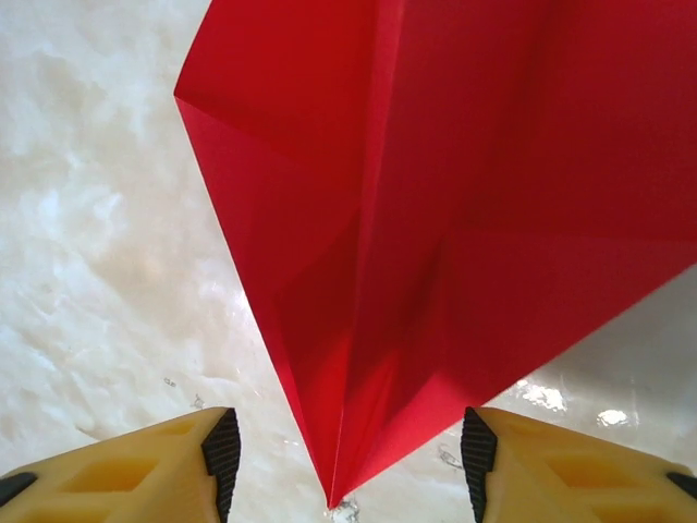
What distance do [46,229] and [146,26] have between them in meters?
0.088

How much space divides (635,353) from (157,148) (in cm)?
15.1

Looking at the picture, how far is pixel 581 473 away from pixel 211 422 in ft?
0.218

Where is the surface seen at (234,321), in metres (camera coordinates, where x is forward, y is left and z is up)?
(0.145, 0.039, -0.019)

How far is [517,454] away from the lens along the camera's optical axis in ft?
0.224

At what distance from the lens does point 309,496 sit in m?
0.151

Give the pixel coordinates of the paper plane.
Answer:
(436,196)

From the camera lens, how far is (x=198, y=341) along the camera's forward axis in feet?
0.499

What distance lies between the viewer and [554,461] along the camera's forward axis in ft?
0.232

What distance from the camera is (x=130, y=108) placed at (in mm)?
139

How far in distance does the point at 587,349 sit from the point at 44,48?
7.69 inches

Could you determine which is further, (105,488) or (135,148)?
(135,148)

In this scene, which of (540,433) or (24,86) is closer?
(540,433)

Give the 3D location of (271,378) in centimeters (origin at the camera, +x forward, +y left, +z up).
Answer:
(14.5, 2.6, -3.8)

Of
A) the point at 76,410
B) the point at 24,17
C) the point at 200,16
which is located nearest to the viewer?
the point at 200,16

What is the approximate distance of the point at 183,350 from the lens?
155 millimetres

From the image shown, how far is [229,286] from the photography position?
14.2cm

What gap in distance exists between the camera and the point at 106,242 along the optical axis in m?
0.156
